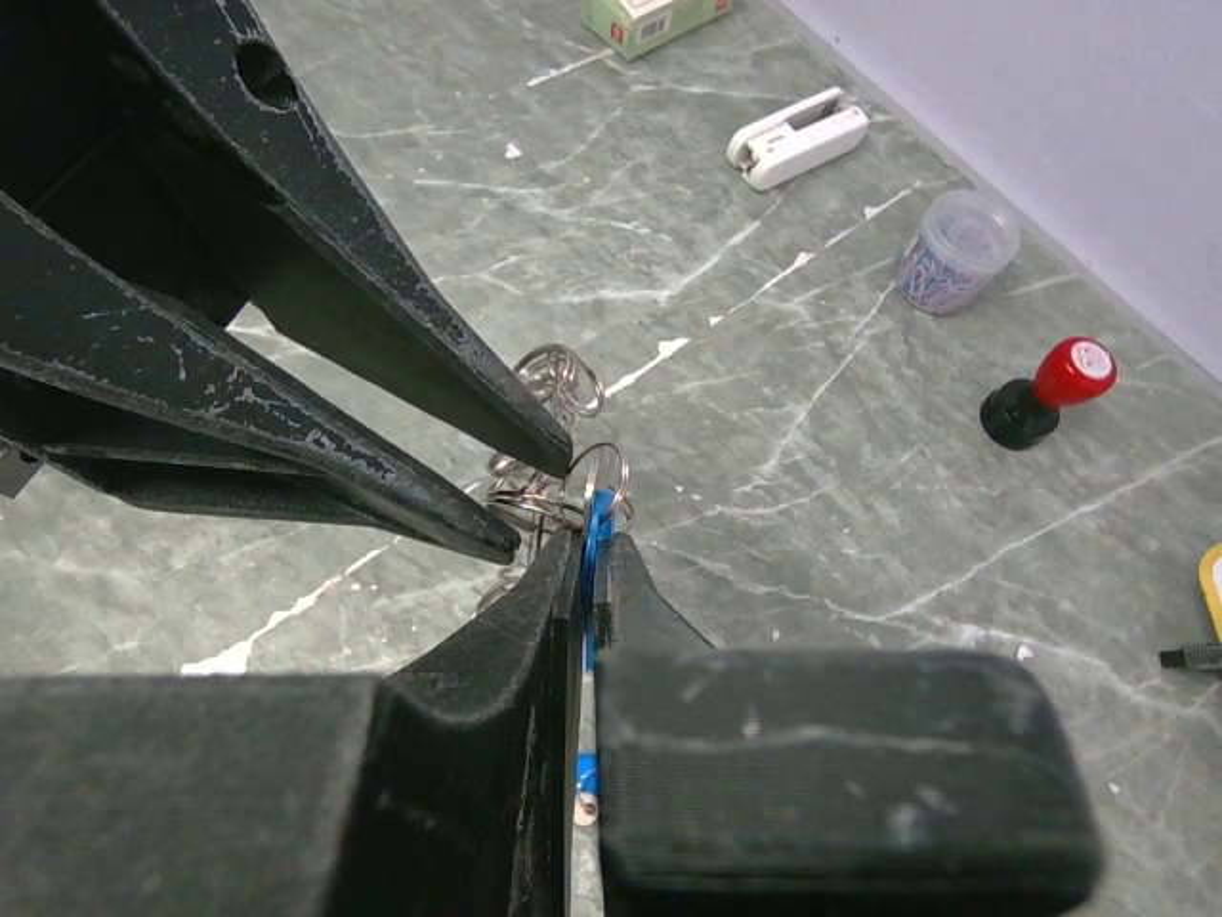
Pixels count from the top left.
A grasp on the white clip requires a jaw opening of about 43 millimeters.
From where the picture was taken, the white clip is about 512 millimeters away.
The z-distance from the camera to the green-white box is 534 millimeters.
